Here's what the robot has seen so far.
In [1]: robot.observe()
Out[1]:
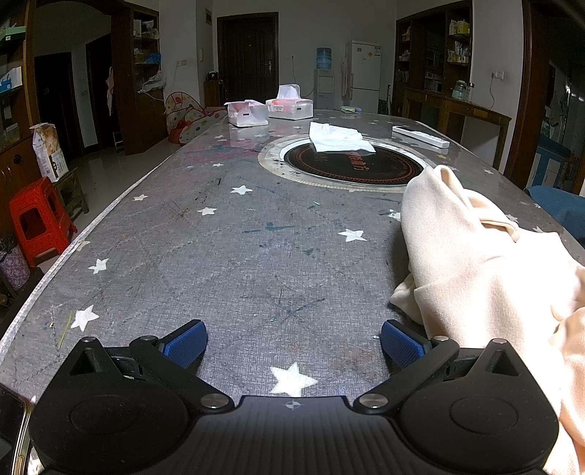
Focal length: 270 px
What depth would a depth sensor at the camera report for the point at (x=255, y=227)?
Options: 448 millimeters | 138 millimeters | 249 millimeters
249 millimeters

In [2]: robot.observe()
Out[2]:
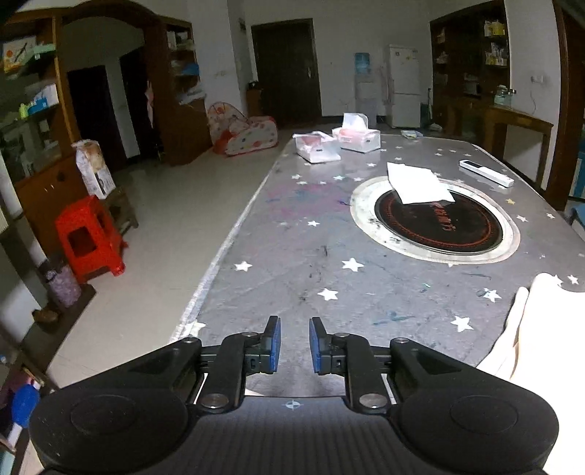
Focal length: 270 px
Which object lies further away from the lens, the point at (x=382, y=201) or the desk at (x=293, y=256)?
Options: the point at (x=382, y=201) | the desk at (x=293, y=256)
the point at (x=382, y=201)

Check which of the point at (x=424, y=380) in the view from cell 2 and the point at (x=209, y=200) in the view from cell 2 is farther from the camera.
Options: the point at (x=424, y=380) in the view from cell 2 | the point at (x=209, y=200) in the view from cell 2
the point at (x=209, y=200) in the view from cell 2

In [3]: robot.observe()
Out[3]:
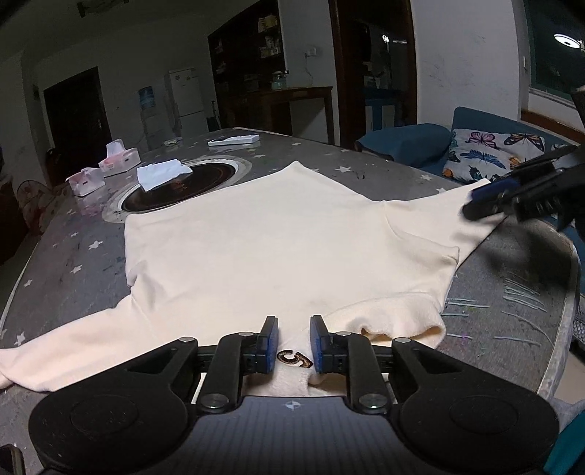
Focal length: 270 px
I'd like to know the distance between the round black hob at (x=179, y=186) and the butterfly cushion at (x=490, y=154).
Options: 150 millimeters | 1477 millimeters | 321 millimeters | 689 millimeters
1477 millimeters

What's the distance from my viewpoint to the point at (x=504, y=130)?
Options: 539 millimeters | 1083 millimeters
1083 millimeters

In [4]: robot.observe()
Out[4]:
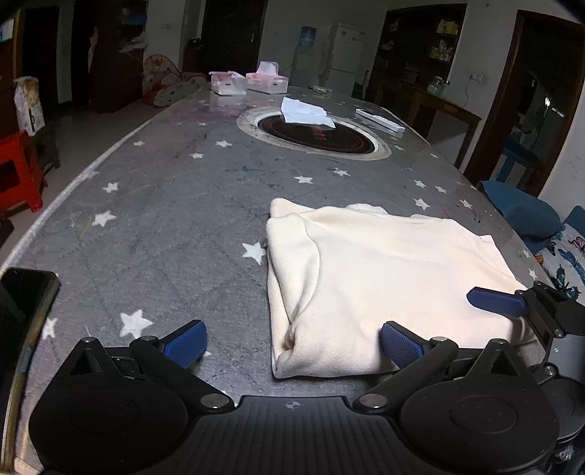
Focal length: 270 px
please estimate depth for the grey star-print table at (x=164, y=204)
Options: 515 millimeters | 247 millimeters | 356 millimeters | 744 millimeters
247 millimeters

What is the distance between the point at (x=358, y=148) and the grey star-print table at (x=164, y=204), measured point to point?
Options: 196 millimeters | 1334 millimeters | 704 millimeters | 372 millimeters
372 millimeters

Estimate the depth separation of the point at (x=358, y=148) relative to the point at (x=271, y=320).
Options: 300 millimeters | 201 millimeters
300 millimeters

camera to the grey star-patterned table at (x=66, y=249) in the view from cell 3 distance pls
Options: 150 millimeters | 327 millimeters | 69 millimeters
327 millimeters

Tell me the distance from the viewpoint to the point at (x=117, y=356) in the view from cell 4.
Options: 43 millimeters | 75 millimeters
75 millimeters

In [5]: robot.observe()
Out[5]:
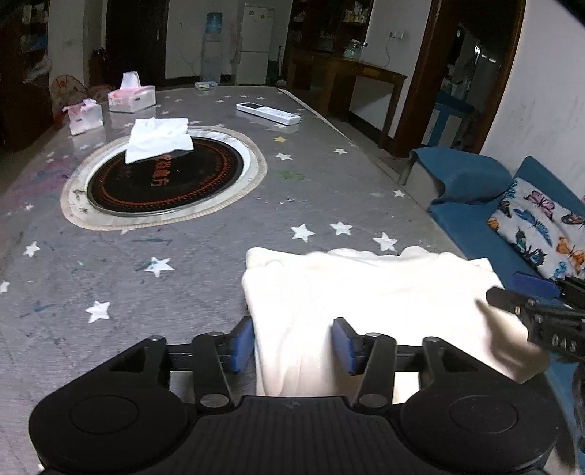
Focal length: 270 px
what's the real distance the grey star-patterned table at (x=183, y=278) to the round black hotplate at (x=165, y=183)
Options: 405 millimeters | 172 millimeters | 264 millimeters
172 millimeters

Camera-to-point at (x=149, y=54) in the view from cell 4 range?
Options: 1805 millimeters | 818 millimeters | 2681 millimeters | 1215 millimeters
2681 millimeters

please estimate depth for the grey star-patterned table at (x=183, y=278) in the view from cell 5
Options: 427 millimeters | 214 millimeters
214 millimeters

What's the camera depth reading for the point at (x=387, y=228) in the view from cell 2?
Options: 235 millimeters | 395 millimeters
395 millimeters

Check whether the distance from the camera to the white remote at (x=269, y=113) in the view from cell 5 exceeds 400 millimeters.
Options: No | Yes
Yes

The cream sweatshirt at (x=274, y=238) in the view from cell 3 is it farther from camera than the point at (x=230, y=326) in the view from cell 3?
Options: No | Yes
Yes

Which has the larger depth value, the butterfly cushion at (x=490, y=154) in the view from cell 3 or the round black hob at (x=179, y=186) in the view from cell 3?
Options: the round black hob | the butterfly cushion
the butterfly cushion

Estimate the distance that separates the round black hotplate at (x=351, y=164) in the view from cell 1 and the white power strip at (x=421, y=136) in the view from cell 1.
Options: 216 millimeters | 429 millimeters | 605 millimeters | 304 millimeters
304 millimeters

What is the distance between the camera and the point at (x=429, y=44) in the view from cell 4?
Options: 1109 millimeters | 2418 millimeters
2418 millimeters

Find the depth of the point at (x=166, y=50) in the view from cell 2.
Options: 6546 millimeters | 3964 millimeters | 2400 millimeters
2400 millimeters

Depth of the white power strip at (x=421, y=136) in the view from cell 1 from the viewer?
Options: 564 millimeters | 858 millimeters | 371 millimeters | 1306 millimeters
564 millimeters

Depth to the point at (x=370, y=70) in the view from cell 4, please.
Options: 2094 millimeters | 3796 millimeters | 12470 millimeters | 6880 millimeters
3796 millimeters

